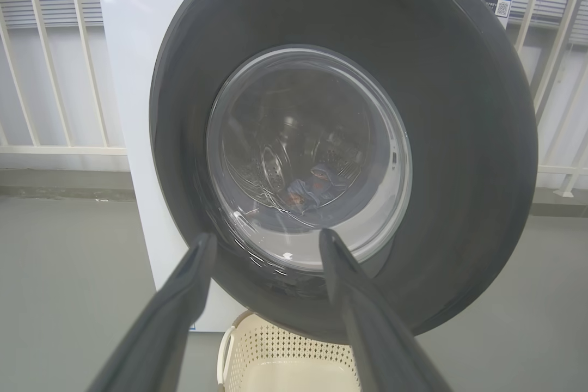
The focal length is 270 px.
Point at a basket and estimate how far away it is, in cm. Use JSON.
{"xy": [275, 354], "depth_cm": 62.2}
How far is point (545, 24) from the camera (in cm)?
119.0
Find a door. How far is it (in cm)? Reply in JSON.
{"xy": [470, 163], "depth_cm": 24.4}
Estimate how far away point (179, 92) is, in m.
0.38
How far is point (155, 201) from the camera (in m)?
0.50
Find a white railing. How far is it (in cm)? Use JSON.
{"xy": [8, 147], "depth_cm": 138.3}
